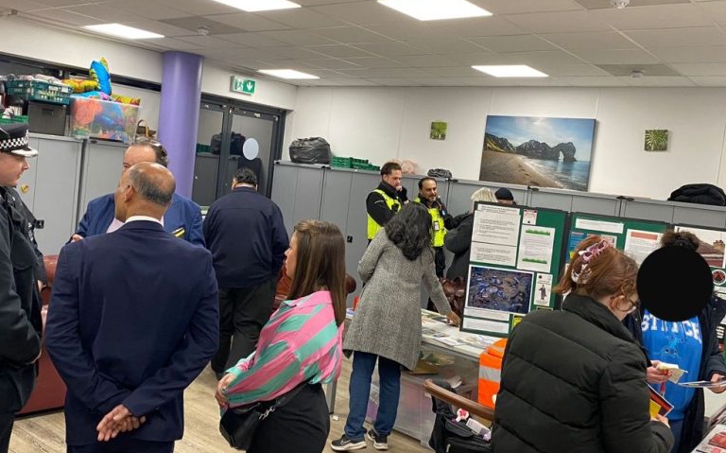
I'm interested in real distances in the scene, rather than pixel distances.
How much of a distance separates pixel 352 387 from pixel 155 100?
5740 millimetres

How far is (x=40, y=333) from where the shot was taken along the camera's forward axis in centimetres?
223

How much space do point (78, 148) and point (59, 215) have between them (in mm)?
693

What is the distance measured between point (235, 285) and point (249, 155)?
550 cm

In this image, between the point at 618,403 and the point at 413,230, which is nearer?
the point at 618,403

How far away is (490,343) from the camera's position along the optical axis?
4095 mm

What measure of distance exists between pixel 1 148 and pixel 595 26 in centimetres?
395

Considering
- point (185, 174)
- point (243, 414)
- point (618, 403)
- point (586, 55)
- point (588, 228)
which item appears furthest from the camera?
point (185, 174)

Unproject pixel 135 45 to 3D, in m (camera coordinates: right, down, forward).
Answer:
(-2.70, -2.14, 7.92)

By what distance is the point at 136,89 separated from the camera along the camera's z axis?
27.2 ft

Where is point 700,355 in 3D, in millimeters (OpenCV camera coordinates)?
(1485, 565, 3077)

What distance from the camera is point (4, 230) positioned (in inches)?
78.4

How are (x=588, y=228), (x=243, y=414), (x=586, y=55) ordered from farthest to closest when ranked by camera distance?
(x=586, y=55), (x=588, y=228), (x=243, y=414)

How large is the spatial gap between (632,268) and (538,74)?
550cm

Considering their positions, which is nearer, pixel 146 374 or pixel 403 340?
pixel 146 374

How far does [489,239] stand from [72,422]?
2.61m

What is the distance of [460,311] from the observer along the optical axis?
5374 mm

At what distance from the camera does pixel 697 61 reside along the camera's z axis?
5838 mm

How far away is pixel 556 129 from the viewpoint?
312 inches

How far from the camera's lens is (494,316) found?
4.01 meters

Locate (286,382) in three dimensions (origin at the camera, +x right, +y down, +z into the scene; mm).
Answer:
(-245, 500, 2177)

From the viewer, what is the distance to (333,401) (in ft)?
14.6
